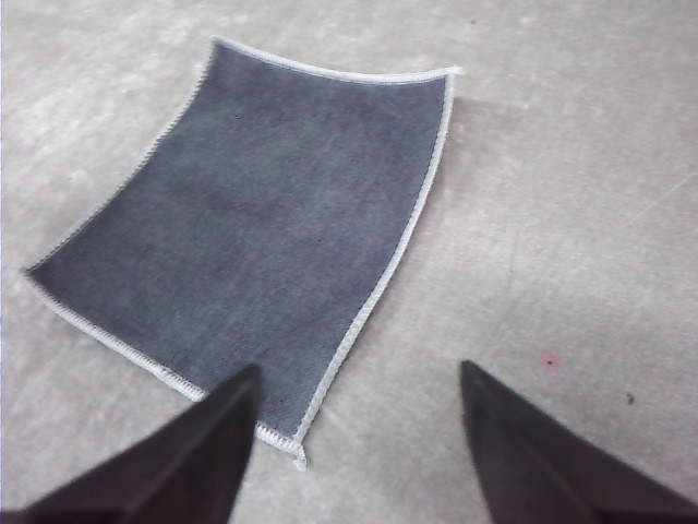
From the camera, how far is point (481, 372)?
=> 11.6 centimetres
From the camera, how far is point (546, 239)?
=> 27.9 centimetres
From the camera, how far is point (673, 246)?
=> 26.2 centimetres
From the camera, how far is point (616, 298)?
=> 25.4 centimetres
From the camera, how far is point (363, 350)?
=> 26.8 centimetres
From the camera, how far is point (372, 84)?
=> 37.4 centimetres
